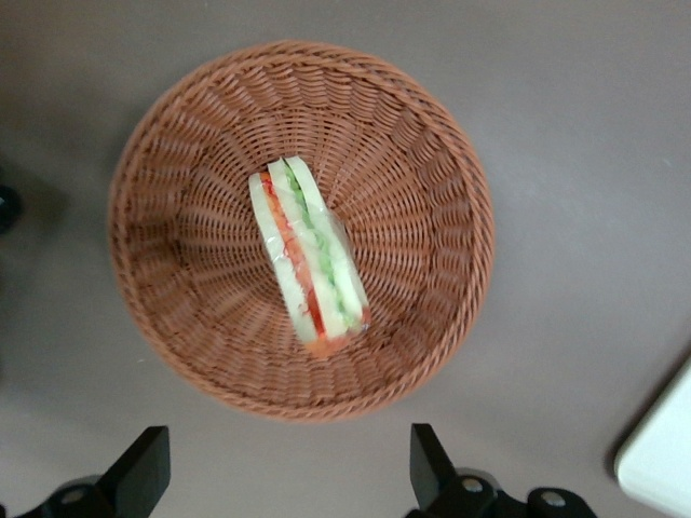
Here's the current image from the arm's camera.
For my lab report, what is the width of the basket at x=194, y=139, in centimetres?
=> About 29 cm, judging by the image.
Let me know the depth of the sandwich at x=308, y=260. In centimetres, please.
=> I'd estimate 28 cm.
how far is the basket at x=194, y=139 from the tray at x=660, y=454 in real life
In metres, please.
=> They're about 0.52 m apart.
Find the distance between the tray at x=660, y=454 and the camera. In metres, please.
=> 0.41 m or so.
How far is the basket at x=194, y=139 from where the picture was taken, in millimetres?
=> Maybe 323 mm.
